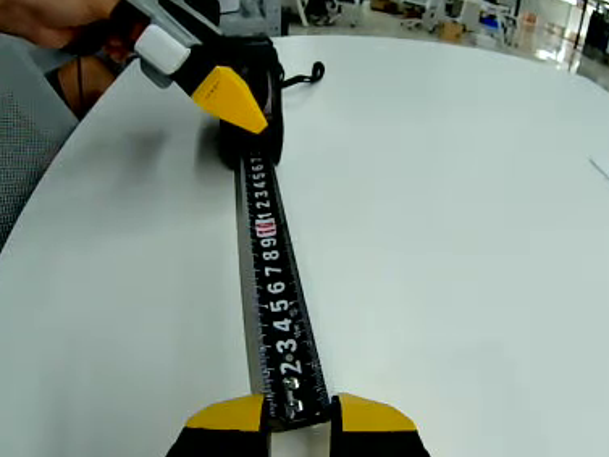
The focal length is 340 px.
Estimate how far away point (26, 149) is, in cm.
25.9
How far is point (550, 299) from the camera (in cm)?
16.1
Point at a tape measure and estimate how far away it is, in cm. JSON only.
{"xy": [281, 339], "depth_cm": 12.8}
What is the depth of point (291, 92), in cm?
34.2
